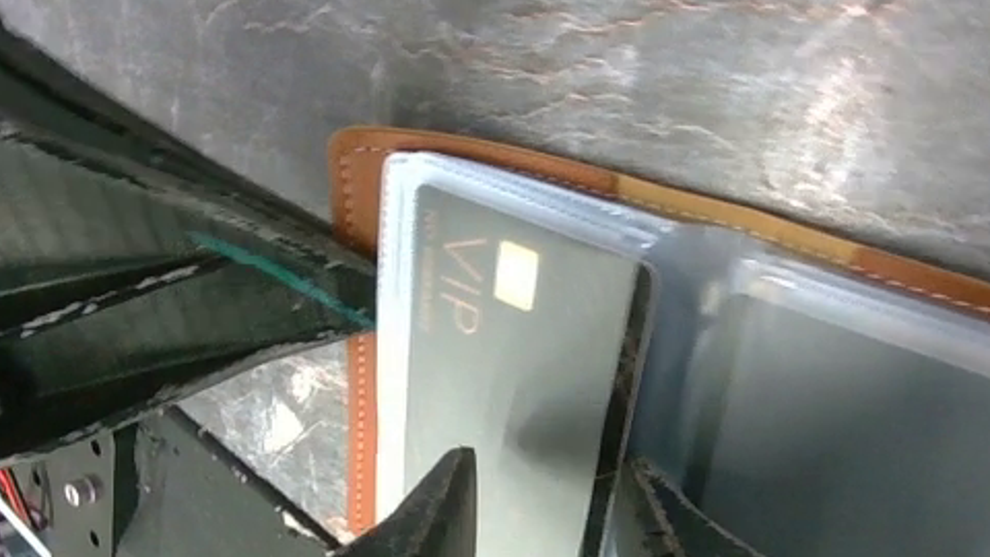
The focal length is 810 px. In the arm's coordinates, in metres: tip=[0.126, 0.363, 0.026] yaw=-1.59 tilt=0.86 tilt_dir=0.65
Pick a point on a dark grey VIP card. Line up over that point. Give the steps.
Dark grey VIP card: at (529, 318)
Where the gripper would land: (543, 469)
Error right in the image ≈ -0.001 m
Error up in the image ≈ 0.029 m
Image right, in the arm's axes = (cos(yaw), sin(yaw)) = (cos(-1.59), sin(-1.59)) = (-0.019, -1.000)
Image up, in the arm's axes = (-sin(yaw), cos(yaw)) = (1.000, -0.019)
Move = error right × image right + error up × image up = -0.001 × (-0.019, -1.000) + 0.029 × (1.000, -0.019) = (0.029, 0.000) m
New position = tip + move = (0.126, 0.363) + (0.029, 0.000) = (0.155, 0.363) m
Length of the move = √(0.029² + 0.000²) = 0.029 m
Lined up to begin with (within 0.02 m)? 0.029 ≥ 0.02, so no
